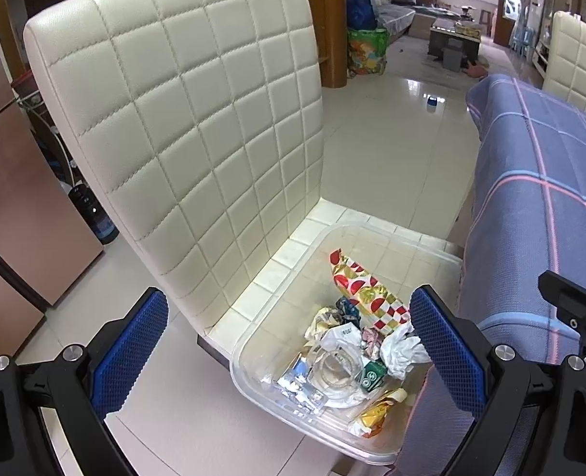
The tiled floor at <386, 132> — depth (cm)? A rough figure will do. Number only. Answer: 165
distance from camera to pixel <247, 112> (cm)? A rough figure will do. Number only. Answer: 36
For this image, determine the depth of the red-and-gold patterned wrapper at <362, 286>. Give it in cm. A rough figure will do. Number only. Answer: 39
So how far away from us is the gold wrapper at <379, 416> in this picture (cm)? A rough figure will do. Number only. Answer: 33
